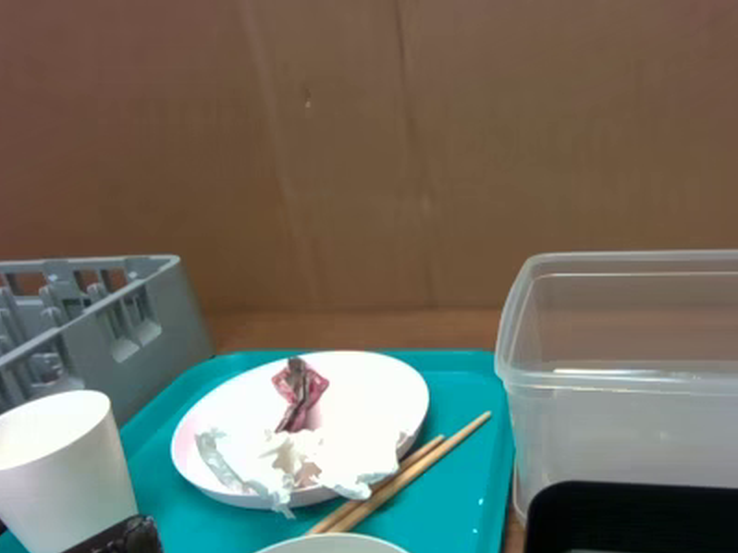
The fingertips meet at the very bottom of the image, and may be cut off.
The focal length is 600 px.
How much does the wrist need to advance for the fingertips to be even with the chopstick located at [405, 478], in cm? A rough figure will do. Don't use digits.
Twenty-five centimetres
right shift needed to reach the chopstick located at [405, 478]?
Nope
